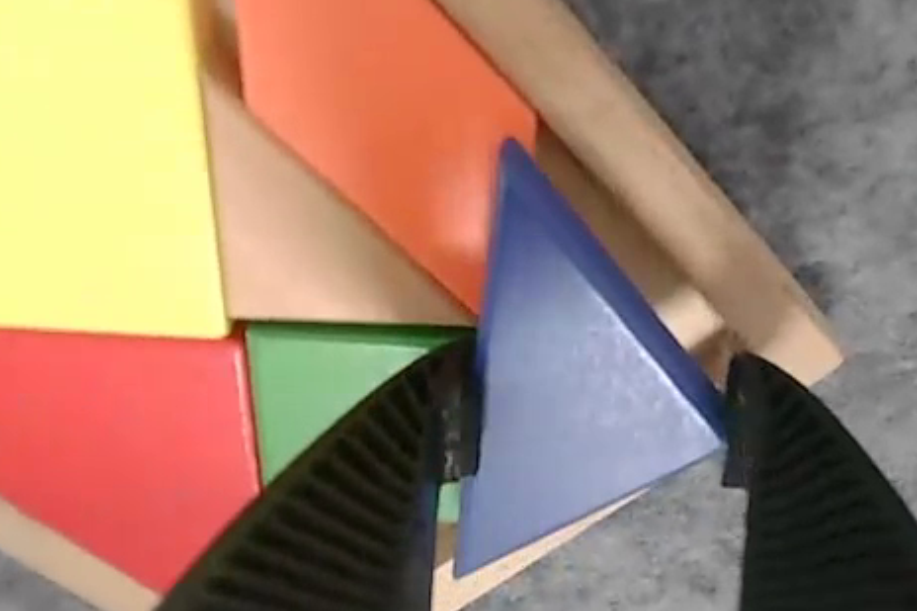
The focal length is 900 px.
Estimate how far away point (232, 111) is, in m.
0.115
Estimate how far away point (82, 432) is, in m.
0.145
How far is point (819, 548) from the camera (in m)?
0.089
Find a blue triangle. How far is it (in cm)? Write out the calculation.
Location: (597, 408)
Edge pixels: (478, 357), (710, 382)
Apparent size = sqrt((710 - 478)^2 + (382 - 357)^2) = 233 px
True size: about 3.0 cm
Distance = focal length * true size / apparent size = 900 * 3.0 / 233 = 11.6 cm
